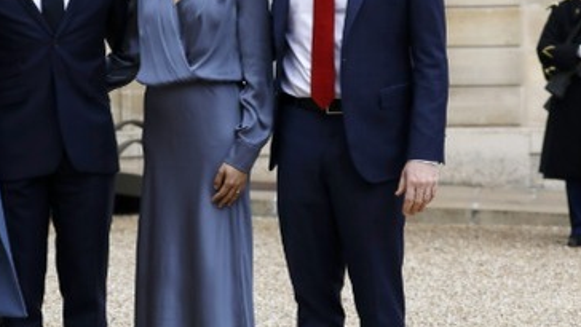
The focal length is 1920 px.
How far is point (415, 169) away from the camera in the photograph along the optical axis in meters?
4.87

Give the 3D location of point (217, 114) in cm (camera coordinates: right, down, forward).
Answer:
(-19, -13, 510)

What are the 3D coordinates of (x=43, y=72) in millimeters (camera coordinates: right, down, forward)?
(-672, -248, 5208)

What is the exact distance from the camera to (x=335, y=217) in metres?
5.05

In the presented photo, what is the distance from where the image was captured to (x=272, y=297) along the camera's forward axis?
8.79 meters

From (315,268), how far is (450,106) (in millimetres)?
9518

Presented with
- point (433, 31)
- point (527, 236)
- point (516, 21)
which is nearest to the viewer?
point (433, 31)

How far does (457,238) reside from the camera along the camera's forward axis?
11.5 meters

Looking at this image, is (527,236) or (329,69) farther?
(527,236)

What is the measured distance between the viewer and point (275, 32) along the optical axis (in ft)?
16.6

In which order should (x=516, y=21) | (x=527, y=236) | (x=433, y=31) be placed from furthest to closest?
(x=516, y=21), (x=527, y=236), (x=433, y=31)

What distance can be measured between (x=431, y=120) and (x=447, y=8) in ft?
30.7

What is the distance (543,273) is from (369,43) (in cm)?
508

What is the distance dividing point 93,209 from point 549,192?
9.21 metres

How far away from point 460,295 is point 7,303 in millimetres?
4054

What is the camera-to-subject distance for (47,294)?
887 cm

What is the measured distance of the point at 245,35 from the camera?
5097mm

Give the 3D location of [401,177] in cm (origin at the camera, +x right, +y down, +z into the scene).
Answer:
(28, 4, 494)

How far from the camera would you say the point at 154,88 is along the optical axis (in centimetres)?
516

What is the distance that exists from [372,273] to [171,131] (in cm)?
66

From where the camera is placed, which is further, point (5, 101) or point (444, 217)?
point (444, 217)

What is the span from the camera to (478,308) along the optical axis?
334 inches

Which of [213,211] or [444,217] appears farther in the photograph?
[444,217]
